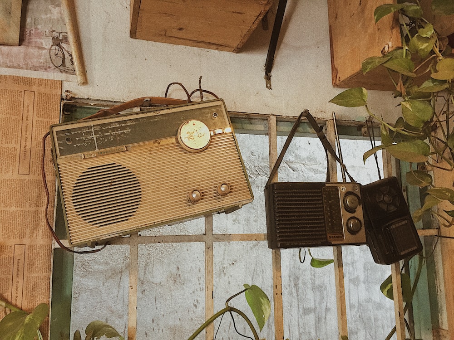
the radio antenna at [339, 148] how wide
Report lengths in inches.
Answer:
0.2 in.
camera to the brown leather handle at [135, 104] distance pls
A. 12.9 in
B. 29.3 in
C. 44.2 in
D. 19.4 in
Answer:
B
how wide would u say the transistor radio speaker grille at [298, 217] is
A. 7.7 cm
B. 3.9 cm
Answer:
A
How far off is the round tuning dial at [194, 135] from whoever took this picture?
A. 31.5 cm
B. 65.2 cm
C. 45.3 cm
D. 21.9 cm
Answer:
B
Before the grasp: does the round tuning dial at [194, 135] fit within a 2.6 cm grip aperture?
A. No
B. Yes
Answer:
A
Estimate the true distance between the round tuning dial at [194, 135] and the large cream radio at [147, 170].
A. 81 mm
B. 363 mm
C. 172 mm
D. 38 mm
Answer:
A
